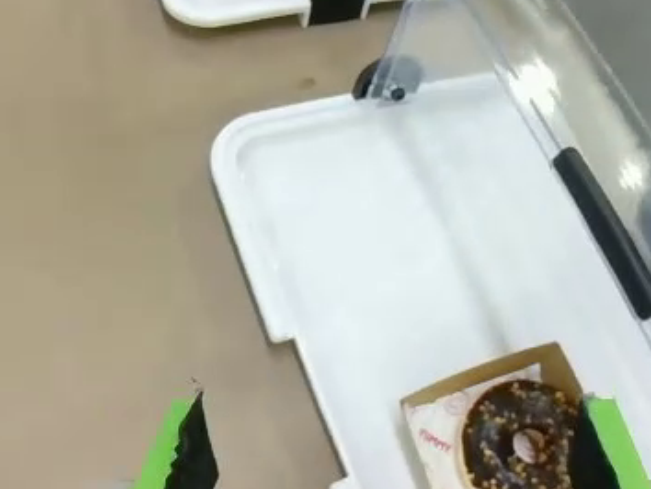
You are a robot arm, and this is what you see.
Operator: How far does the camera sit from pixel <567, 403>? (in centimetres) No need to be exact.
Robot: around 43 centimetres
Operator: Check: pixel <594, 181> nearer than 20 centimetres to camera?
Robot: no
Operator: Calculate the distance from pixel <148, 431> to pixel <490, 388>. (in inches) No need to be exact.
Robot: around 9 inches
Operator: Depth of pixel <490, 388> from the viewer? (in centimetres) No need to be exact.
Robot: around 43 centimetres
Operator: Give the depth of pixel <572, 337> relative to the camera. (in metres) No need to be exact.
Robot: around 0.48 metres
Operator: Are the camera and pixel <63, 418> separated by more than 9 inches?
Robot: yes
